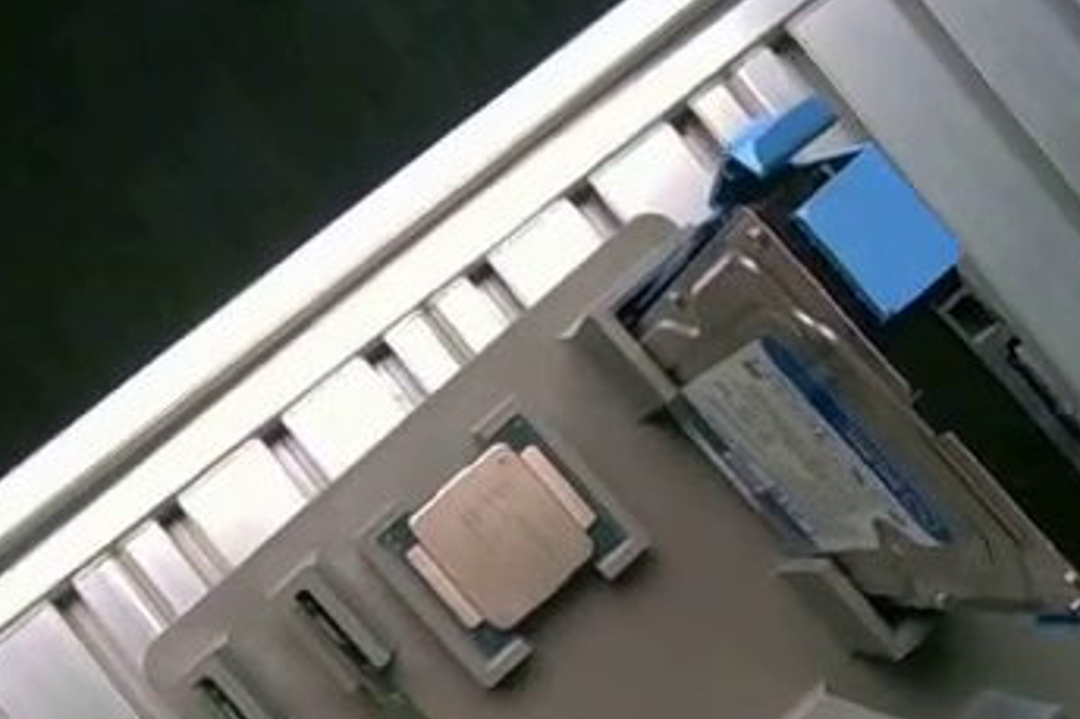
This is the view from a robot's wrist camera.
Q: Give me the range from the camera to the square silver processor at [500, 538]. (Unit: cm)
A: Roughly 35.4 centimetres
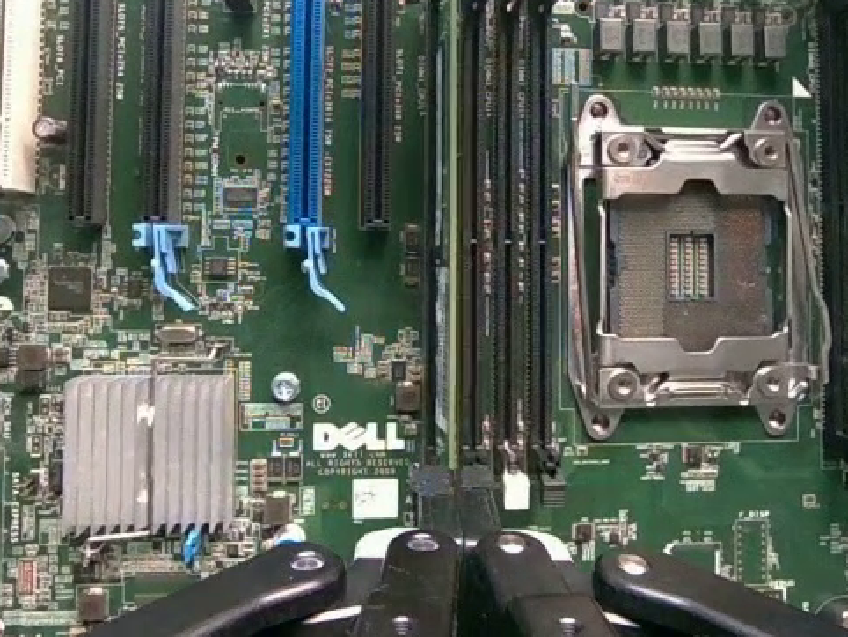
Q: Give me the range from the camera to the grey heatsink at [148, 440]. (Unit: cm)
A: Roughly 19.3 centimetres
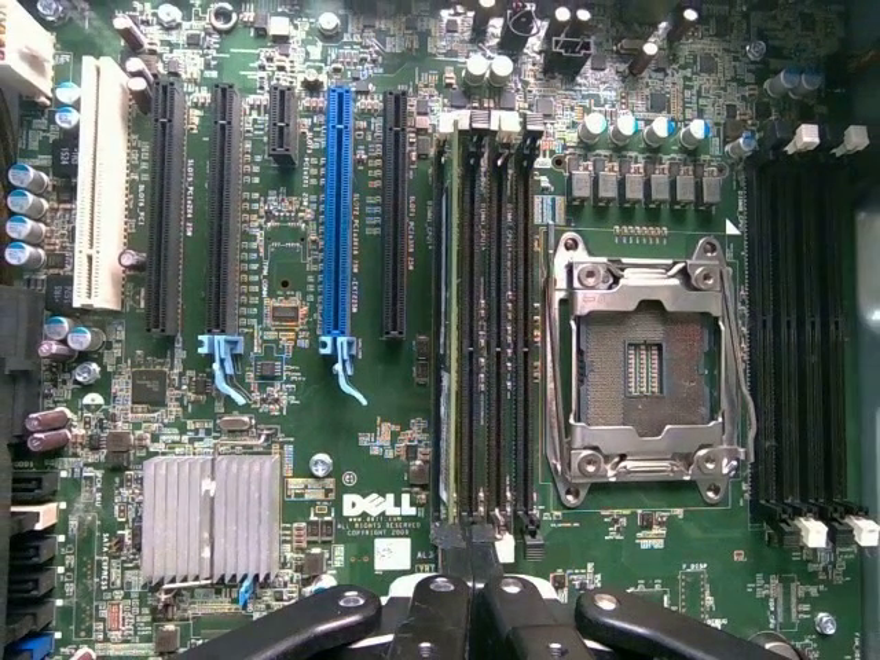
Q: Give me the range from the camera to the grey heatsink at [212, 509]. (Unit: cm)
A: Roughly 19.0 centimetres
